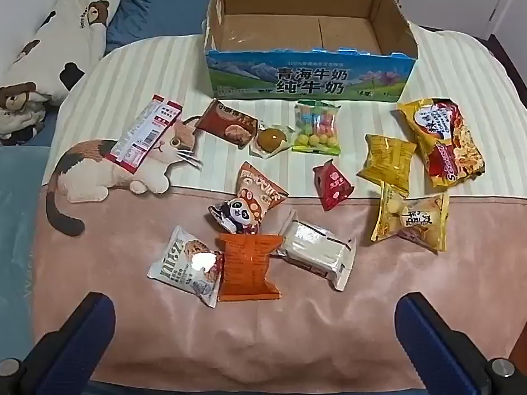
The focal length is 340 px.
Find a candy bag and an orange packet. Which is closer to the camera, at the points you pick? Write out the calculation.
Candy bag: pixel (315, 128), depth ≈ 53.7 cm
Orange packet: pixel (249, 273), depth ≈ 44.4 cm
Compare the depths: 44.4 < 53.7
Closer: orange packet
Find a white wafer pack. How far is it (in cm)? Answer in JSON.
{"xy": [320, 254], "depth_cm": 45.8}
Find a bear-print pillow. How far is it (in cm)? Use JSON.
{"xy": [59, 39], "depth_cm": 92.7}
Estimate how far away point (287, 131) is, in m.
0.553
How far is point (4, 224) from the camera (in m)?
0.706
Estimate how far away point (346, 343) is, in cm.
43.4
